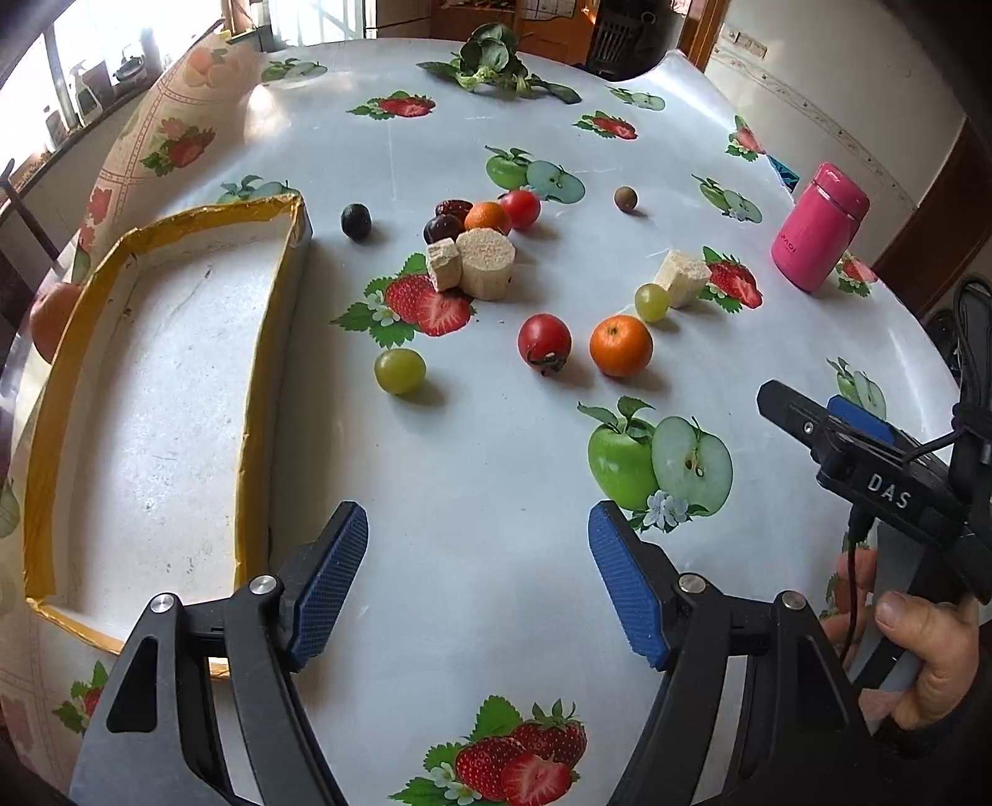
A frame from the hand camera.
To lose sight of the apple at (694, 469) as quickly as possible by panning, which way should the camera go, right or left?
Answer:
left
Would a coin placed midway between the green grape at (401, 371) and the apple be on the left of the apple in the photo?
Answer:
yes
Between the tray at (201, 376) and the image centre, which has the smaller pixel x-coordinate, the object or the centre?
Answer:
the object
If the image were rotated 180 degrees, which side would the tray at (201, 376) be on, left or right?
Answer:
right
